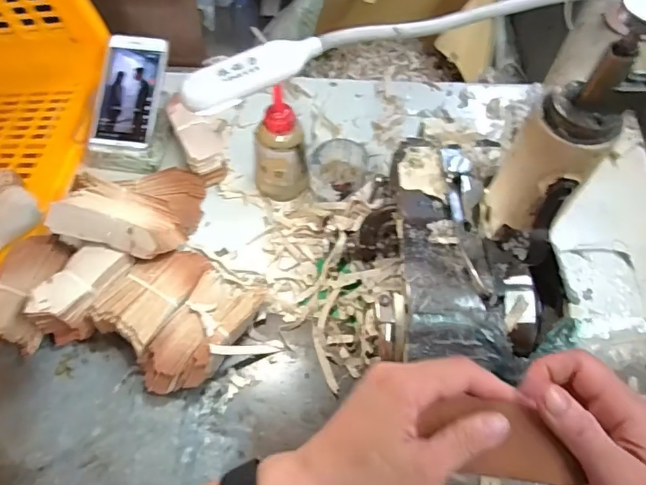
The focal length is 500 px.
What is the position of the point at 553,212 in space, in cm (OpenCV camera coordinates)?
(14.3, -1.9, 31.9)

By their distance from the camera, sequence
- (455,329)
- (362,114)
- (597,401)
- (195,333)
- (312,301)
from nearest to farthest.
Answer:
(597,401) < (455,329) < (195,333) < (312,301) < (362,114)

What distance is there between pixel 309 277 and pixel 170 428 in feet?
0.677

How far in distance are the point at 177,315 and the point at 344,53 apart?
977 mm

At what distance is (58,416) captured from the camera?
1.584ft

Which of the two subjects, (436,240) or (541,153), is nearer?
(541,153)

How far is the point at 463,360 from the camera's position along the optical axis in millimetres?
299

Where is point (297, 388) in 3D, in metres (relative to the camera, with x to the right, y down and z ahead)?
(-0.026, 0.147, 0.506)

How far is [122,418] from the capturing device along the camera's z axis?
48.4 centimetres

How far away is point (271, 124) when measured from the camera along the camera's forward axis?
1.719ft

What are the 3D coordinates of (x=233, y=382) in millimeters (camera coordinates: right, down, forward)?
(-90, 141, 502)

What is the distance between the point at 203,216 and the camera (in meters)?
0.591

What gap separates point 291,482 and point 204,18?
173.1 centimetres

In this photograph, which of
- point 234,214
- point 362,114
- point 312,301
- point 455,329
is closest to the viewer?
point 455,329

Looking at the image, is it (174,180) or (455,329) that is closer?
(455,329)

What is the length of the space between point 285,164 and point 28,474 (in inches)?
15.55

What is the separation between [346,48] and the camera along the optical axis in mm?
1271

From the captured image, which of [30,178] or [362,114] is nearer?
[30,178]

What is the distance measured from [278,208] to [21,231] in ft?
0.953

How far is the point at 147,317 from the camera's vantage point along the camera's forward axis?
48.9cm

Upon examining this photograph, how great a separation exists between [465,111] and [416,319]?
15.06 inches

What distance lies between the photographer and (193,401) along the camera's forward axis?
49.3 cm

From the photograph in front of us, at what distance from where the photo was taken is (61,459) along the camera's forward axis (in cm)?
46.5
